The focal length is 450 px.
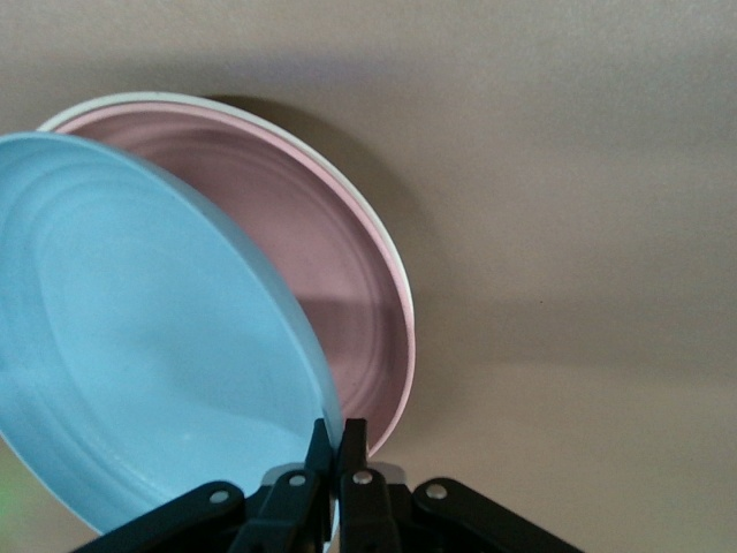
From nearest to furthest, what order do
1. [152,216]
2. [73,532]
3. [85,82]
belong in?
[152,216]
[85,82]
[73,532]

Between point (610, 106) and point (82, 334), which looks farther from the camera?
point (82, 334)

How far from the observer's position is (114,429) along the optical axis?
0.201m

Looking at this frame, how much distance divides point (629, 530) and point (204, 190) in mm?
312

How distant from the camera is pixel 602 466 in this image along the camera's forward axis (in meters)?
0.250

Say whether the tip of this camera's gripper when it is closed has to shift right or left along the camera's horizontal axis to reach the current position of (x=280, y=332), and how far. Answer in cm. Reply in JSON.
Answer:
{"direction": "left", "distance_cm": 2.2}

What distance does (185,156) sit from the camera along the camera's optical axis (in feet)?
0.601

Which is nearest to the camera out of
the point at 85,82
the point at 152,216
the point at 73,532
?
the point at 152,216

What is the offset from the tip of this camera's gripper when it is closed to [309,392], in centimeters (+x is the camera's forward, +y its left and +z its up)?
(0.0, 1.2, 1.8)

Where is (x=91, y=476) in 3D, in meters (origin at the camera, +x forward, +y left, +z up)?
(0.201, 0.127, -0.090)

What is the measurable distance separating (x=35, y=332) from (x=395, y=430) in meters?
0.183

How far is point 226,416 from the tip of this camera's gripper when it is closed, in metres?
0.054

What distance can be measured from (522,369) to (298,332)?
13.4 cm

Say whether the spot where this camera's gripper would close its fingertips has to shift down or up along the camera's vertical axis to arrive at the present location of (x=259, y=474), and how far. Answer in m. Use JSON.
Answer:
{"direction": "down", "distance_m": 0.023}

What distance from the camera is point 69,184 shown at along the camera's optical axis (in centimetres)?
15.4

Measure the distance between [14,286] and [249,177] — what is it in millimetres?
104

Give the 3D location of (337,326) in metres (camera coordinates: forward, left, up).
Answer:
(0.217, 0.016, -0.023)

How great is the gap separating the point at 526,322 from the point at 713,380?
9.7 centimetres

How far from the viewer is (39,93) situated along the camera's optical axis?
0.191 m

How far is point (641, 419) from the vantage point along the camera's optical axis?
0.758 feet

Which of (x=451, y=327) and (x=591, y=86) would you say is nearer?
(x=591, y=86)

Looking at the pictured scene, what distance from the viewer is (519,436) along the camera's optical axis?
0.811 feet

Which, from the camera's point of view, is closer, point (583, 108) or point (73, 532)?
point (583, 108)

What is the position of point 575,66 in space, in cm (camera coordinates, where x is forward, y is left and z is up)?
(16.1, -7.4, 7.7)

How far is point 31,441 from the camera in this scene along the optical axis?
0.640 ft

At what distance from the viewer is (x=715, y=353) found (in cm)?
20.7
